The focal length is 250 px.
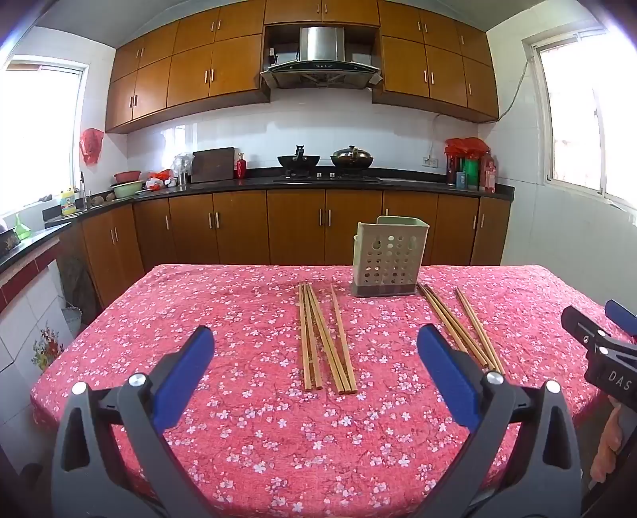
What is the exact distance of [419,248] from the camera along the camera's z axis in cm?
43.0

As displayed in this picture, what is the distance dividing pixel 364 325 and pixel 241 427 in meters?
0.24

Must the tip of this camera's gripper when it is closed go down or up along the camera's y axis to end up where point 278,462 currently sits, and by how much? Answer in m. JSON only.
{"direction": "down", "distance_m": 0.150}

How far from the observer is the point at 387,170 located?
6.614 ft

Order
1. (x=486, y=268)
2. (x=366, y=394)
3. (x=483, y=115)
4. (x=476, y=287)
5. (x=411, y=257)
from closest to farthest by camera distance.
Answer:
1. (x=366, y=394)
2. (x=411, y=257)
3. (x=476, y=287)
4. (x=486, y=268)
5. (x=483, y=115)

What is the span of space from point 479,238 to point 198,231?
2.14 metres

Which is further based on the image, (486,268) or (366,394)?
(486,268)

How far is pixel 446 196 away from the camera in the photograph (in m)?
1.53

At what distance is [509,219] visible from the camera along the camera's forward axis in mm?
1582

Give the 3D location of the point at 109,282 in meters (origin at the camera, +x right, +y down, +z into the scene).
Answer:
(-1.472, 0.156, 1.271)

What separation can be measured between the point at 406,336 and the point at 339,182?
1356 millimetres

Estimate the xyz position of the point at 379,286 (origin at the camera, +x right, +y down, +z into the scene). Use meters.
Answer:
(0.120, 0.050, 0.459)

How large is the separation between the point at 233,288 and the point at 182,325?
140 millimetres

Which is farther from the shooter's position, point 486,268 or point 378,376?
point 486,268

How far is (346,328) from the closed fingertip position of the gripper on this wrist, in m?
0.25

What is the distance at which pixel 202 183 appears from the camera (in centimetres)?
193.5

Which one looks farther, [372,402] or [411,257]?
[411,257]

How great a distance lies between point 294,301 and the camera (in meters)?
0.45

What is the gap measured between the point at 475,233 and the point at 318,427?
192.5cm

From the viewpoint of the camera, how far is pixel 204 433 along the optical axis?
0.603ft

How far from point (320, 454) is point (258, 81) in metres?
2.00

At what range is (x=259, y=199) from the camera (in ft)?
5.08

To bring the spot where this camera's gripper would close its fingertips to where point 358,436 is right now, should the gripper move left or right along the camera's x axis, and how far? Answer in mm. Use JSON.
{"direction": "right", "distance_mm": 42}

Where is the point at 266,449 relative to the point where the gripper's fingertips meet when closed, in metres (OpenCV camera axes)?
(-0.048, 0.145, 0.048)

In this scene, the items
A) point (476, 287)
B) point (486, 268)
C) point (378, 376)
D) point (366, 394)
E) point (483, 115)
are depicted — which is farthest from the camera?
point (483, 115)

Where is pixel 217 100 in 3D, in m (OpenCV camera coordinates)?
(-0.799, -1.286, 1.544)

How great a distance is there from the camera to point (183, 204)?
1544mm
